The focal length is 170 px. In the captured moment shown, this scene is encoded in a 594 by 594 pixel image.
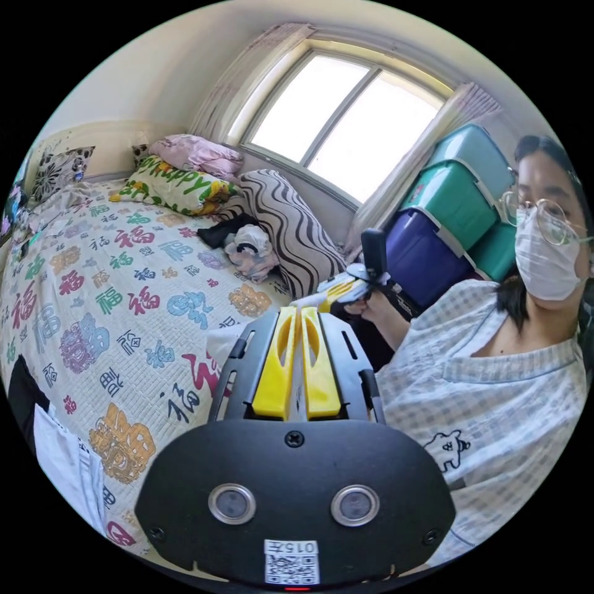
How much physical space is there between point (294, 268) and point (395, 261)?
50.8 centimetres

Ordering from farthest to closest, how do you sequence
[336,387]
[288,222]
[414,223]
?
1. [288,222]
2. [414,223]
3. [336,387]

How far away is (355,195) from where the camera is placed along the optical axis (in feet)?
4.393

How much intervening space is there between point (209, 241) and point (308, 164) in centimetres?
119.2

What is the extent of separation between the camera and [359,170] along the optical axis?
121.4 centimetres

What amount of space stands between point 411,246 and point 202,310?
93.6 centimetres

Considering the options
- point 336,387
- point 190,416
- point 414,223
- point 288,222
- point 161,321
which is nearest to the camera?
point 336,387

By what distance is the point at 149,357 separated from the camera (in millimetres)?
375

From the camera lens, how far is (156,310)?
474mm

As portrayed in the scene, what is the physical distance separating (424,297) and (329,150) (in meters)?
1.479

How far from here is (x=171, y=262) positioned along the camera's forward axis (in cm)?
64.3

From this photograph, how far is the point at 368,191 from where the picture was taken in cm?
127.8

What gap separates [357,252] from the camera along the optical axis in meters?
1.084

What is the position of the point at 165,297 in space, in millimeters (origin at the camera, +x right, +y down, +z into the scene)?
(-498, -19, 524)

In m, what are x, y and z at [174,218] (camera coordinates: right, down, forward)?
(-0.833, -0.561, 0.885)

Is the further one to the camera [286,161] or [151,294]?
[286,161]

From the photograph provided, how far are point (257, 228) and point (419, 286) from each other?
2.990 ft

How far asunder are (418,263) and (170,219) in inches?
57.10

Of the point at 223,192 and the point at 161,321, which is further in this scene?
the point at 223,192

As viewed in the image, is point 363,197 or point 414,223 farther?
point 363,197

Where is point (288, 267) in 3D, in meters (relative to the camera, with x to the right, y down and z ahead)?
(-0.063, -0.185, 0.892)

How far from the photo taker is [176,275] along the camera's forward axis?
61.8 cm

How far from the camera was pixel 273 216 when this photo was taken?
91.3 centimetres
